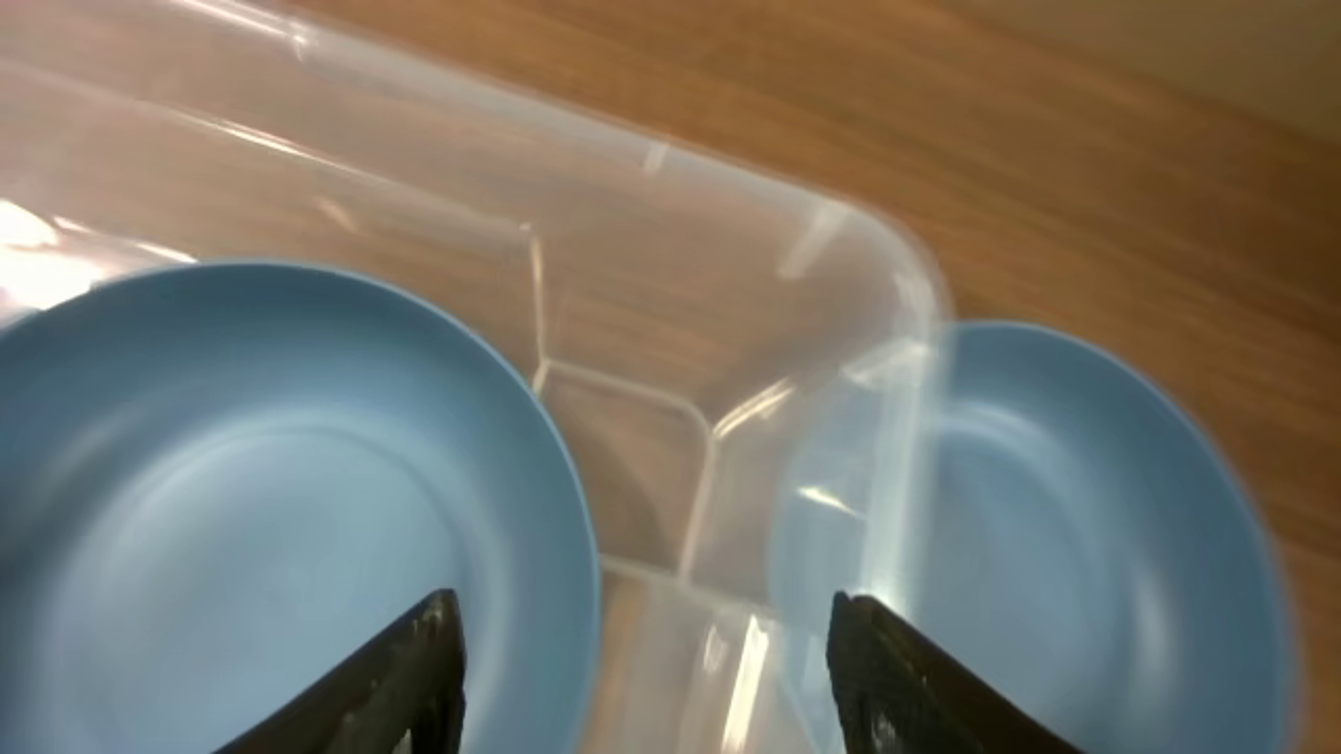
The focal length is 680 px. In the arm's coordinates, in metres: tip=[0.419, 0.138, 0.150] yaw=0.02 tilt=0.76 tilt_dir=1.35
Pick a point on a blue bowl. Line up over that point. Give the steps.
Blue bowl: pixel (1096, 587)
Spot straight below the gripper: (574, 603)
Offset right in the image ≈ 0.223 m
Offset up in the image ≈ 0.007 m
Image right, in the arm's axes = (cos(yaw), sin(yaw)) = (cos(0.02), sin(0.02)) = (1.000, 0.020)
Image up, in the arm's axes = (-sin(yaw), cos(yaw)) = (-0.020, 1.000)
Move = offset right · image right + offset up · image up = 0.223 · (1.000, 0.020) + 0.007 · (-0.020, 1.000) = (0.223, 0.011) m
Goal = tip + move = (0.419, 0.138) + (0.223, 0.011) = (0.642, 0.149) m
Length of the move = √(0.223² + 0.011²) = 0.223 m
Lined up to begin with (within 0.02 m)? 0.223 ≥ 0.02, so no
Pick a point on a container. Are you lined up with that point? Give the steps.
Container: pixel (696, 296)
Spot straight below the gripper: (574, 603)
Offset right in the image ≈ 0.050 m
Offset up in the image ≈ 0.125 m
Image right, in the arm's axes = (cos(yaw), sin(yaw)) = (cos(0.02), sin(0.02)) = (1.000, 0.020)
Image up, in the arm's axes = (-sin(yaw), cos(yaw)) = (-0.020, 1.000)
Move = offset right · image right + offset up · image up = 0.050 · (1.000, 0.020) + 0.125 · (-0.020, 1.000) = (0.048, 0.126) m
Goal = tip + move = (0.419, 0.138) + (0.048, 0.126) = (0.467, 0.264) m
Length of the move = √(0.048² + 0.126²) = 0.135 m
Lined up (within 0.02 m)? 0.135 ≥ 0.02, so no
